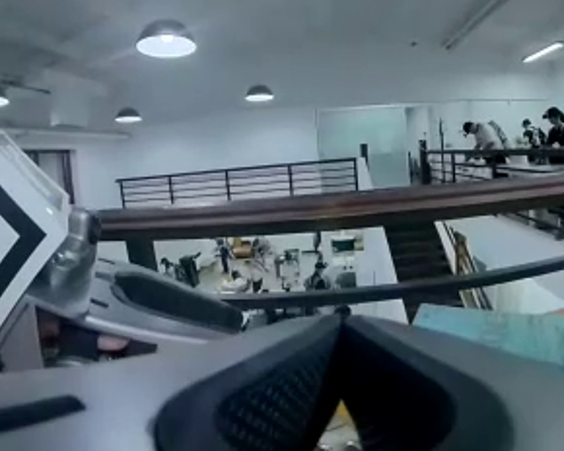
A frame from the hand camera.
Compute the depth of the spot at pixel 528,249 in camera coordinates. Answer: 2535 millimetres
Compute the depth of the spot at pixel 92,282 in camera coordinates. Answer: 156 millimetres
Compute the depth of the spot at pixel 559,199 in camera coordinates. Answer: 495 millimetres
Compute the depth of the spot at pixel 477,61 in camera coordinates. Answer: 4101 millimetres
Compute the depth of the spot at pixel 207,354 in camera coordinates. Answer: 86 millimetres
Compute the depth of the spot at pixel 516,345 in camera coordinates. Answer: 323 millimetres
